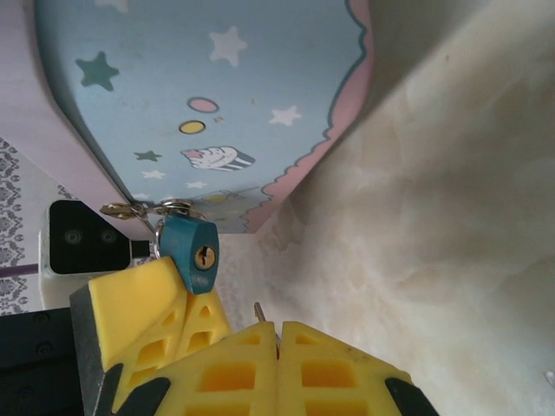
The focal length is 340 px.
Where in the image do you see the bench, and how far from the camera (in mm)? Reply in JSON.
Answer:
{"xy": [451, 200], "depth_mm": 99}

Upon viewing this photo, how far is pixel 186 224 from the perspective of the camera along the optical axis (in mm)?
120

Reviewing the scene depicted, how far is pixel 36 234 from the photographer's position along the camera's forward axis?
2.178ft

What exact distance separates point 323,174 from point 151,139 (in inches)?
3.82

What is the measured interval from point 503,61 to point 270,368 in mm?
88

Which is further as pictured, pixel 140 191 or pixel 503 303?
pixel 140 191

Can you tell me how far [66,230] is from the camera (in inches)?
7.35

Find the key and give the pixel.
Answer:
[257, 310]

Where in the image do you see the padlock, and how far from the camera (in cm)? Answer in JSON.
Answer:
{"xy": [196, 250], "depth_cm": 11.9}

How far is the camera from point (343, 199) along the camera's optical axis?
0.499ft

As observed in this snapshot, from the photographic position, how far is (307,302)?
0.656ft

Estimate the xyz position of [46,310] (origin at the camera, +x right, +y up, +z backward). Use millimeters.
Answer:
(-106, -45, -154)

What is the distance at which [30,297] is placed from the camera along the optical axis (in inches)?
25.17

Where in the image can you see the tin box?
[217,95]

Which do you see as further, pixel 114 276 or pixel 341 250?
pixel 341 250

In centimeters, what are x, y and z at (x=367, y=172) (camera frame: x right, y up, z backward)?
(3.5, 1.5, -13.4)

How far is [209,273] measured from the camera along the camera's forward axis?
0.410 ft

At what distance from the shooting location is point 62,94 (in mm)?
65

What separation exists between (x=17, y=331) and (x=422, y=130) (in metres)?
0.178

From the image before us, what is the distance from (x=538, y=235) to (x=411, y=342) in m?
0.061
